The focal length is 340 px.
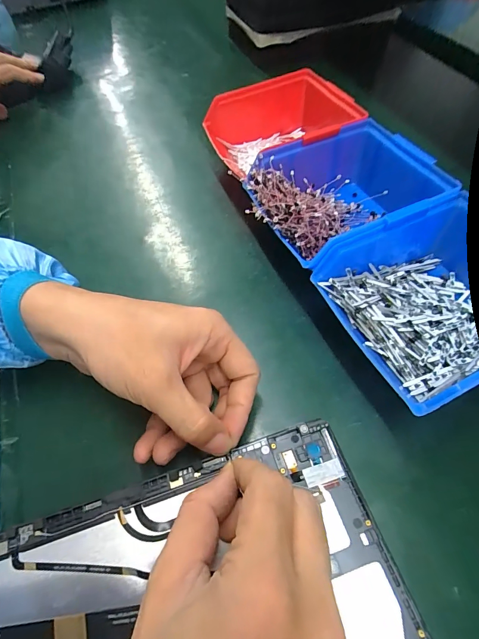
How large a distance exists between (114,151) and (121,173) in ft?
0.164

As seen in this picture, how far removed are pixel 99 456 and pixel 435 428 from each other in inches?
9.21

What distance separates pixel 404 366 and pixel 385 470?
7.0 cm

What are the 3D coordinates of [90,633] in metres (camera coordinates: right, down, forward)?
(-0.071, 0.150, 0.163)

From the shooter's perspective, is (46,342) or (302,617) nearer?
(302,617)

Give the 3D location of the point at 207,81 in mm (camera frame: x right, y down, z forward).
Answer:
(-51, -370, 529)

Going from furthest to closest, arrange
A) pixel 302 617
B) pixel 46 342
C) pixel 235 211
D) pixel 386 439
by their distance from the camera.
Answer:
pixel 235 211 → pixel 386 439 → pixel 46 342 → pixel 302 617

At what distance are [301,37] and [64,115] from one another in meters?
0.377

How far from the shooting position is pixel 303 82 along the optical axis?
0.367 metres

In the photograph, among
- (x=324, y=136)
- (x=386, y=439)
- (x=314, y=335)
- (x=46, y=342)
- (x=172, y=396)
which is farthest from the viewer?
(x=324, y=136)

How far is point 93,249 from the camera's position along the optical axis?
0.329m

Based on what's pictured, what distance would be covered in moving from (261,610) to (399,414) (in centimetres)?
17.4

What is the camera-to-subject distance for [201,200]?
0.374m

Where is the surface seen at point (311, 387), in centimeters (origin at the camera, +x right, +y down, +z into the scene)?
(5.3, 5.0, 25.0)

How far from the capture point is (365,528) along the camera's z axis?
18.0 cm

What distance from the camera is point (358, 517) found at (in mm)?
183

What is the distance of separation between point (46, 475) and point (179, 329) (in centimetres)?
14.0

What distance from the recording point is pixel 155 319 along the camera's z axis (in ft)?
0.637

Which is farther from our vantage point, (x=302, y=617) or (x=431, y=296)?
(x=431, y=296)

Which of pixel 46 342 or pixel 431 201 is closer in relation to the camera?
pixel 46 342

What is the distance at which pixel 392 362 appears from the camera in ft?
0.797

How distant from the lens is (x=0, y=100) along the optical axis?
467 millimetres

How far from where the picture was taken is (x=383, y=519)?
205 millimetres
